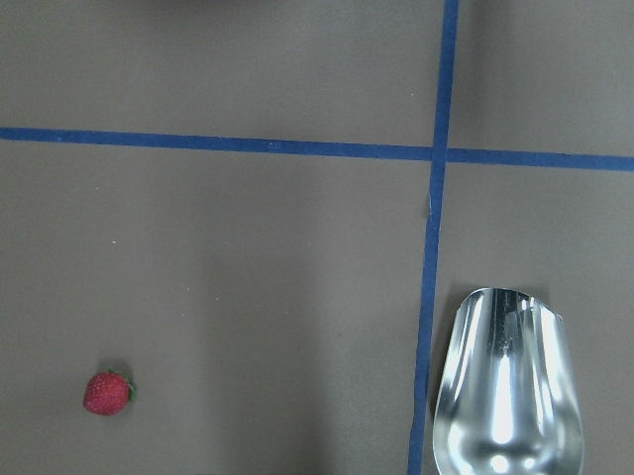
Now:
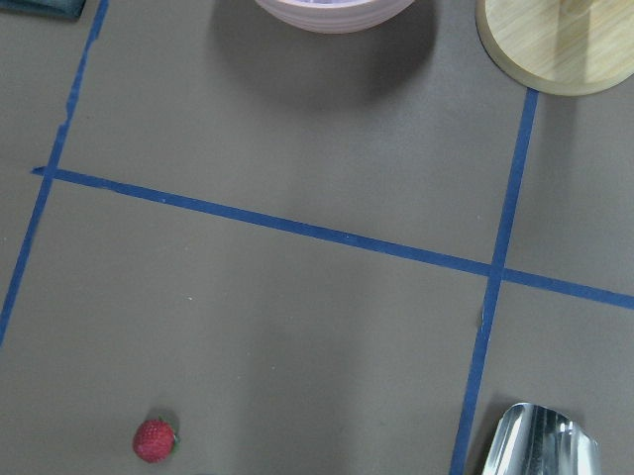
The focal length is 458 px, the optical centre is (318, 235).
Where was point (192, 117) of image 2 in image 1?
[69, 34]
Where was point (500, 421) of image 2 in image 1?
[458, 310]
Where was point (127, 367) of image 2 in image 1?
[64, 325]
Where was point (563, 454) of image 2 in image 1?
[527, 331]
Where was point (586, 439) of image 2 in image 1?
[550, 314]
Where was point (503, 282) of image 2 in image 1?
[448, 164]
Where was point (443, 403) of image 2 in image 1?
[400, 302]
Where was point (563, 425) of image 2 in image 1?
[524, 303]
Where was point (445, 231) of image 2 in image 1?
[377, 118]
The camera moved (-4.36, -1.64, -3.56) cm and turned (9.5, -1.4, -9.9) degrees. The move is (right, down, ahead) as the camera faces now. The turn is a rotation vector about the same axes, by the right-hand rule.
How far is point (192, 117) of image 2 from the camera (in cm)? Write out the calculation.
In image 1: (69, 34)
Lens distortion: small
Corrected for the turn = (69, 34) rotated by (-9.5, 1.4, 9.9) degrees = (127, 85)
Disparity in x = 127 - 192 = -65 px
Pixels from centre = 127 - 318 = -191 px
Depth = (focal length * move right - pixels from centre * move ahead) / disparity = (458 * (-4.36) - (-191) * (-3.56)) / (-65) = (-1996.88 - 679.96) / (-65) = -2676.84 / (-65) = 41.2 cm
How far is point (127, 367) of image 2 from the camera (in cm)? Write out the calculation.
In image 1: (64, 325)
Lens distortion: small
Corrected for the turn = (64, 325) rotated by (-9.5, 1.4, 9.9) degrees = (50, 359)
Disparity in x = 50 - 127 = -77 px
Pixels from centre = 50 - 318 = -268 px
Depth = (focal length * move right - pixels from centre * move ahead) / disparity = (458 * (-4.36) - (-268) * (-3.56)) / (-77) = (-1996.88 - 954.08) / (-77) = -2950.96 / (-77) = 38.3 cm
